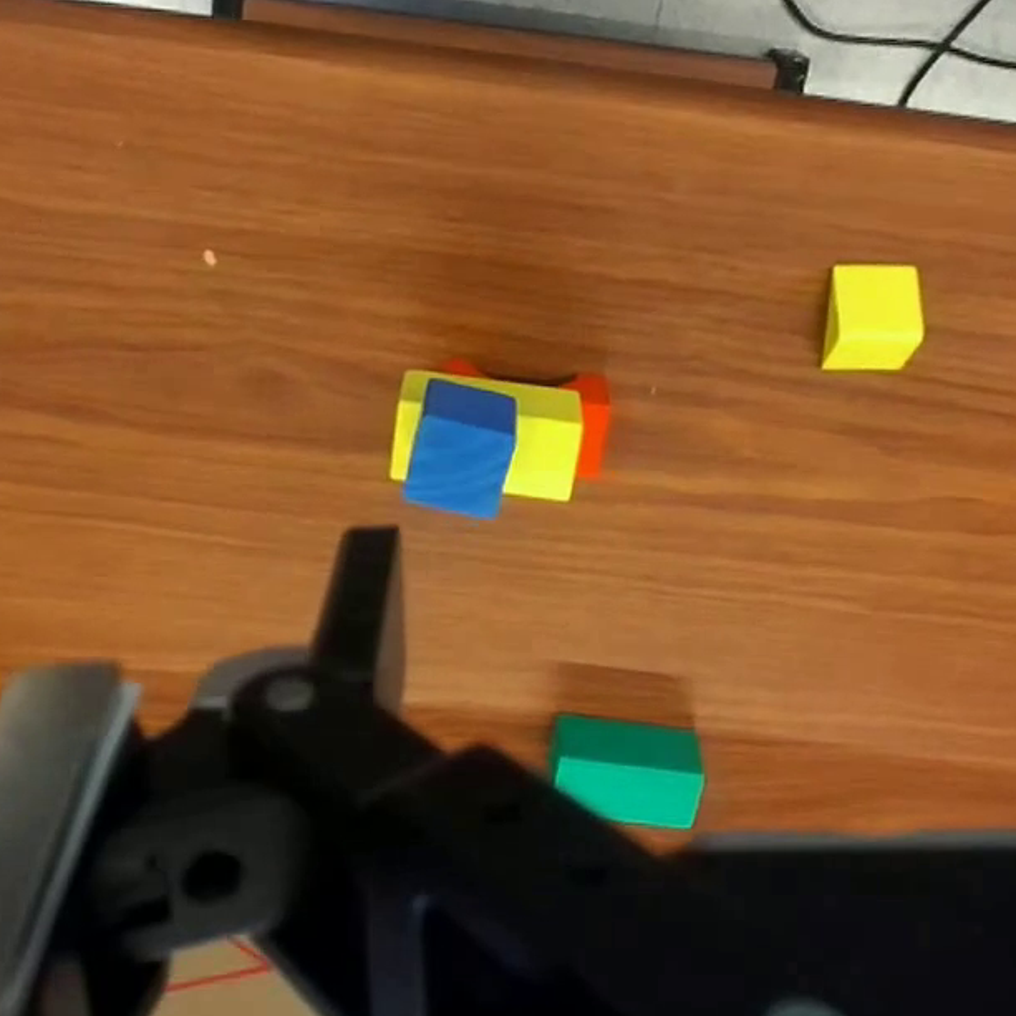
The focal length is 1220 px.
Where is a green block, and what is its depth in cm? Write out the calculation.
Pixel: (624, 764)
Edge pixels: (551, 763), (703, 782)
Apparent size = √((703 - 551)² + (782 - 763)²) = 153 px
True size ≈ 6.3 cm
Distance from the camera = focal length · true size / apparent size = 1220 · 6.3 / 153 = 50.2 cm
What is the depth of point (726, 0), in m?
1.12
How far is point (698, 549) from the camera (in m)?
0.48
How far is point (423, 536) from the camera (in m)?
0.48
